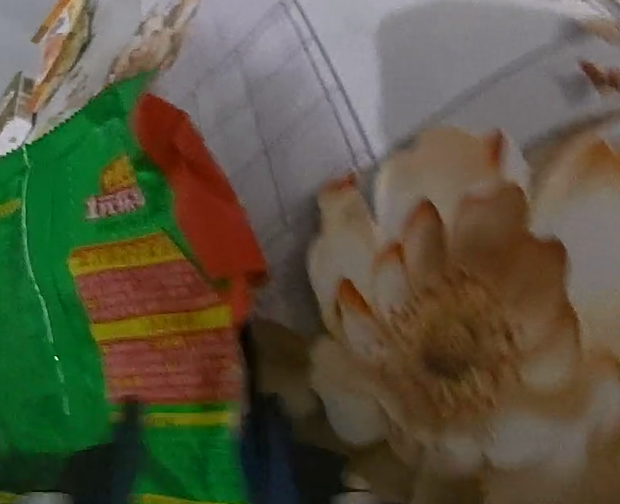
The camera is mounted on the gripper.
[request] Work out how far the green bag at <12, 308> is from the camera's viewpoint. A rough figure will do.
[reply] 6 in
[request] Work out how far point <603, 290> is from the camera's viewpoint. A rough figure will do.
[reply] 3 in
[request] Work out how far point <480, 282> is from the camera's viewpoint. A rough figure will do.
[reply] 4 in
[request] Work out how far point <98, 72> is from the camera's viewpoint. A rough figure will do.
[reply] 12 in
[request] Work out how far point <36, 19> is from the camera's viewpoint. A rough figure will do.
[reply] 34 in
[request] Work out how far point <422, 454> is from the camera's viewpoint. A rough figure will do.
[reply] 4 in
